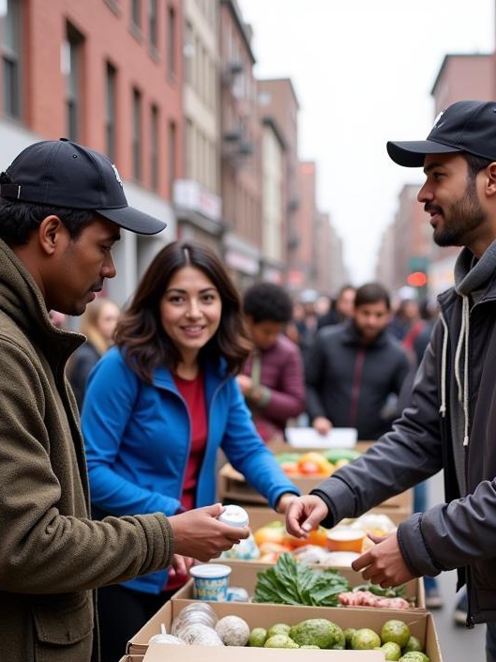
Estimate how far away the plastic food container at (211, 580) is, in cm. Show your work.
Edge pixels: (191, 579), (230, 579)
Actual span ≈ 13.9 cm
Apparent span = 230 - 191 = 39 px
Focal length ≈ 940 px
Depth = focal length × actual span / apparent span = 940 × 13.9 / 39 = 335.0 cm
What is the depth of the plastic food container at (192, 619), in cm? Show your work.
Edge pixels: (172, 621), (216, 620)
Actual span ≈ 14.6 cm
Apparent span = √((216 - 172)² + (621 - 620)²) = 44 px
Depth = focal length × actual span / apparent span = 940 × 14.6 / 44 = 311.9 cm
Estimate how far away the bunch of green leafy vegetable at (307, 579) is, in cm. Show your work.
Edge pixels: (257, 576), (349, 584)
Actual span ≈ 35.0 cm
Apparent span = √((349 - 257)² + (584 - 576)²) = 92 px
Depth = focal length × actual span / apparent span = 940 × 35.0 / 92 = 357.6 cm
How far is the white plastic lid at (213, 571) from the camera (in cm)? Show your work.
Edge pixels: (190, 570), (231, 570)
Actual span ≈ 14.8 cm
Apparent span = 231 - 190 = 41 px
Depth = focal length × actual span / apparent span = 940 × 14.8 / 41 = 339.3 cm
